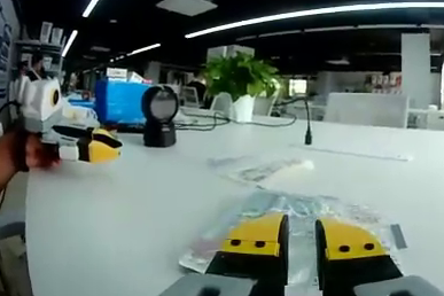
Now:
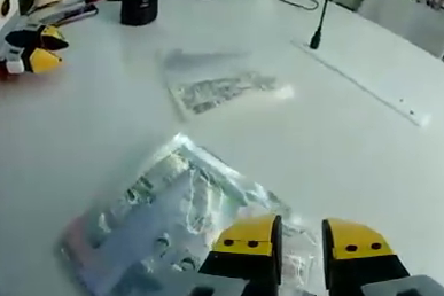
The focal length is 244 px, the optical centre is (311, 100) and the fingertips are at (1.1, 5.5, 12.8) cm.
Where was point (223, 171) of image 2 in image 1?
[307, 203]
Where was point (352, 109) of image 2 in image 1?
[357, 167]
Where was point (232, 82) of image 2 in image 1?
[268, 166]
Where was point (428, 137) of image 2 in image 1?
[419, 161]
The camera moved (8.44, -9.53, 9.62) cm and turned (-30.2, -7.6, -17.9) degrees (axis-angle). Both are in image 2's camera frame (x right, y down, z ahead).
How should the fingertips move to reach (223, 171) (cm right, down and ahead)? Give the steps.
Same point in image 1: (307, 203)
Lens distortion: small
Corrected for the turn = (307, 203) rotated by (30.2, 7.6, 17.9) degrees = (329, 70)
Shift in x = 329 - 223 = 106 px
Pixels from centre = 329 - 311 = 18 px
Depth = (focal length · move right - pixels from centre · move ahead) / shift = (244 · 8.44 - 18 · 9.62) / 106 = (2059.36 - 173.16) / 106 = 1886.2 / 106 = 17.8 cm
Right of the camera ≈ -7.0 cm
Down from the camera ≈ 5.6 cm
Offset = (right, down, depth) - fingertips = (-7.0, 5.6, 17.8) - (1.1, 5.5, 12.8) = (-8.1, 0.1, 5.0) cm
Between the fingers? no
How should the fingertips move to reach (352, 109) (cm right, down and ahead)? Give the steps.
Same point in image 1: (357, 167)
Lens distortion: small
Corrected for the turn = (357, 167) rotated by (30.2, 7.6, 17.9) degrees = (388, 54)
Shift in y = 54 - 109 = -55 px
Pixels from centre = 54 - 100 = -46 px
Depth = (focal length · move down - pixels from centre · move ahead) / shift = (244 · (-9.53) - (-46) · 9.62) / (-55) = (-2325.32 - (-442.52)) / (-55) = -1882.8 / (-55) = 34.2 cm
Right of the camera = (x - centre x) · depth / focal length = (352 - 311) · 34.2 / 244 = 5.7 cm
Down from the camera = (y - centre y) · depth / focal length = (109 - 100) · 34.2 / 244 = 1.3 cm
Offset = (right, down, depth) - fingertips = (5.7, 1.3, 34.2) - (1.1, 5.5, 12.8) = (4.6, -4.2, 21.4) cm
Between the fingers? no
